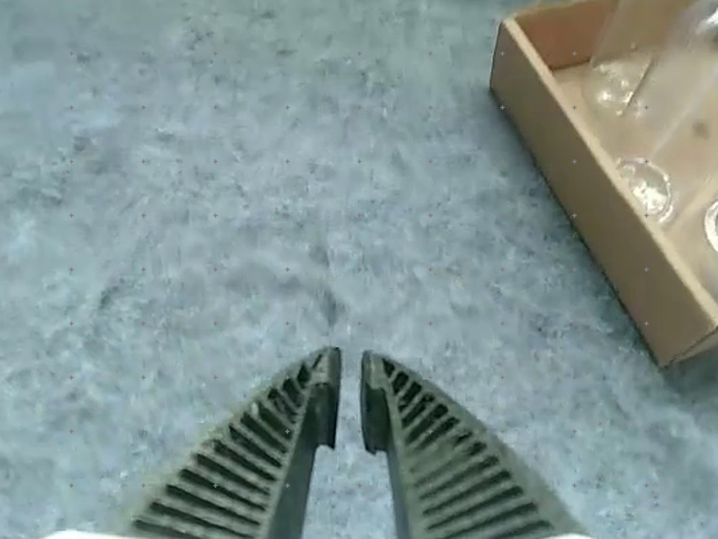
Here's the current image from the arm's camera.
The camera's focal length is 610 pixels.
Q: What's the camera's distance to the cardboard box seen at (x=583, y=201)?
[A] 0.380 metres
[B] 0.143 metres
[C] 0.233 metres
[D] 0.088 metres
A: [C]
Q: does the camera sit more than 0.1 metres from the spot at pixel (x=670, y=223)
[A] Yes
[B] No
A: [A]
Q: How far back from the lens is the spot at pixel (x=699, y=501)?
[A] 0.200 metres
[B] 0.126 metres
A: [A]
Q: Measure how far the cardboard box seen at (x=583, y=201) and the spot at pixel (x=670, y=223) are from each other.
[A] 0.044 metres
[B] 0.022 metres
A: [A]
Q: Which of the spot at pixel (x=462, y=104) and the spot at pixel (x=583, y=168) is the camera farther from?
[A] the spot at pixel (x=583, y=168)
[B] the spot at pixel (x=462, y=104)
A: [B]
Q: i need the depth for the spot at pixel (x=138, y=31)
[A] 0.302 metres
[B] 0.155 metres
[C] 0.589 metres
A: [A]
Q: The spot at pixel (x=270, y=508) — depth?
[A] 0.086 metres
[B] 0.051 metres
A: [A]
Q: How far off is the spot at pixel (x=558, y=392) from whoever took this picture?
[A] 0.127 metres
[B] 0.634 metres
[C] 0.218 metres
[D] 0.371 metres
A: [C]
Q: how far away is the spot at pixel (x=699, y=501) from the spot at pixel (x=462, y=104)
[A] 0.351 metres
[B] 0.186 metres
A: [B]
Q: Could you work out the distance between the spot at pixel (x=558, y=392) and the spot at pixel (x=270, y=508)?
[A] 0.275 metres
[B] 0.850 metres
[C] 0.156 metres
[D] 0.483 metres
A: [C]
